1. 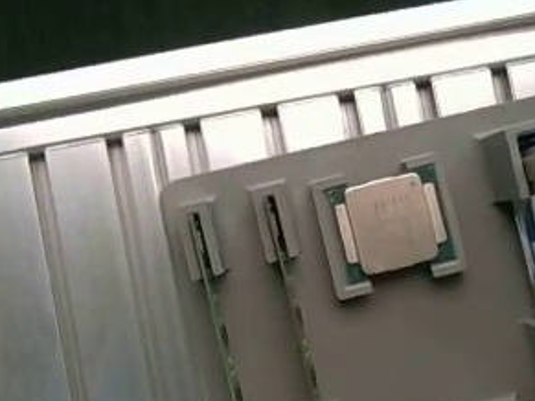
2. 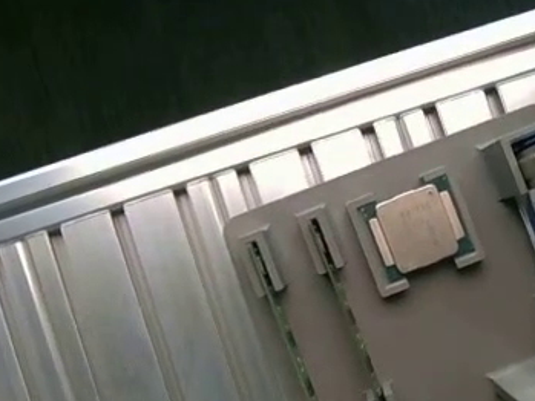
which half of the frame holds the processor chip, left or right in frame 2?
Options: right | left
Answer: right
